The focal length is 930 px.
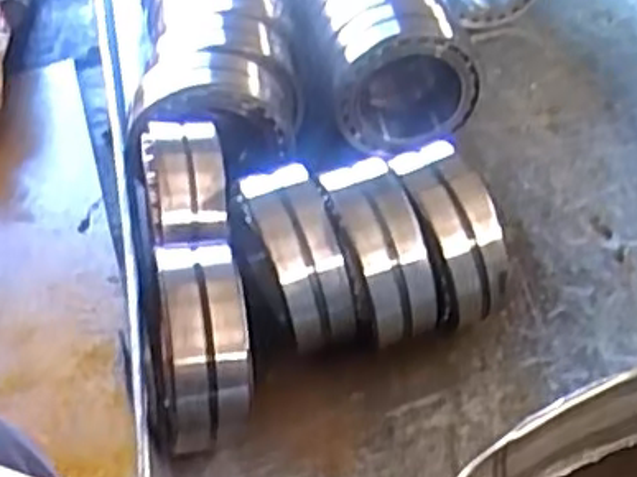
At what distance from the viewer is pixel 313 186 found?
2.584 feet

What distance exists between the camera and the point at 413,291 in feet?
2.572

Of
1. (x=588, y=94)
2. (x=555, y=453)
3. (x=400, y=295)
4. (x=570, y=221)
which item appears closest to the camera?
(x=555, y=453)

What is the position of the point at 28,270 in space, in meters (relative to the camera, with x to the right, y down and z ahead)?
(-0.343, 0.038, 1.147)

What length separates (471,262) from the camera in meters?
0.777

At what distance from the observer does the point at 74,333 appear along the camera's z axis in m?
1.056

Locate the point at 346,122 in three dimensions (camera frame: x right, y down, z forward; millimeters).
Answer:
(30, -121, 973)

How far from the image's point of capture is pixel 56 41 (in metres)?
1.522

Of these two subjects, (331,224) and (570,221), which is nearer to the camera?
(331,224)

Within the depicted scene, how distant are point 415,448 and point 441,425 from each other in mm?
30

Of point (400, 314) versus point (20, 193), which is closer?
point (400, 314)

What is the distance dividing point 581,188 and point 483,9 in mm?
336

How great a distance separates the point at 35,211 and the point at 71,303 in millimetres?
170

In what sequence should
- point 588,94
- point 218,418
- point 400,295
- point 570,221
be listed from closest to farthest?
point 218,418, point 400,295, point 570,221, point 588,94

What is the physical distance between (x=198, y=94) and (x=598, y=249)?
1.364 feet

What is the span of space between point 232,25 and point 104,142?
0.391 m

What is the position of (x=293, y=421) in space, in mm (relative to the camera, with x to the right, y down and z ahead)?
(-20, 156, 801)

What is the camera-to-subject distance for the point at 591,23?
3.738 feet

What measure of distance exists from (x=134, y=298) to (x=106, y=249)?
0.297m

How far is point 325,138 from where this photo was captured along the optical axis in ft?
3.339

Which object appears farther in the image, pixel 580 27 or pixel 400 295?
pixel 580 27

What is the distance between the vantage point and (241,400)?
713 millimetres

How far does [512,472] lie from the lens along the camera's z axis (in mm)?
501
